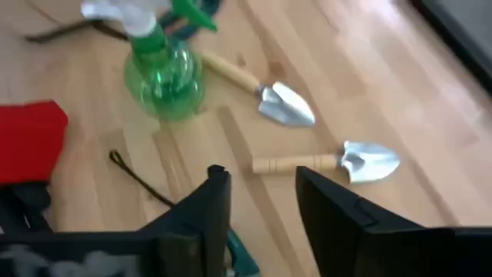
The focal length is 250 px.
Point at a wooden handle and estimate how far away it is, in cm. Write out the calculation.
Location: (317, 161)
Endpoints: (252, 166), (336, 161)
Apparent size = √((336 − 252)² + (166 − 161)²) = 84 px
Physical size ≈ 9.7 cm
Distance = focal length × physical size / apparent size = 250 × 9.7 / 84 = 28.9 cm
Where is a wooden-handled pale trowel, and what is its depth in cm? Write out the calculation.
Location: (370, 161)
Endpoints: (280, 158), (398, 165)
Apparent size = √((398 − 280)² + (165 − 158)²) = 118 px
Physical size ≈ 13.7 cm
Distance = focal length × physical size / apparent size = 250 × 13.7 / 118 = 29.0 cm
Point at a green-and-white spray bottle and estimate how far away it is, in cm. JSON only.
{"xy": [163, 68], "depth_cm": 24.8}
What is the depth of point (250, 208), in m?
0.271
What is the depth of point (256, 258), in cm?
25.4
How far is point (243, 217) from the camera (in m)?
0.268
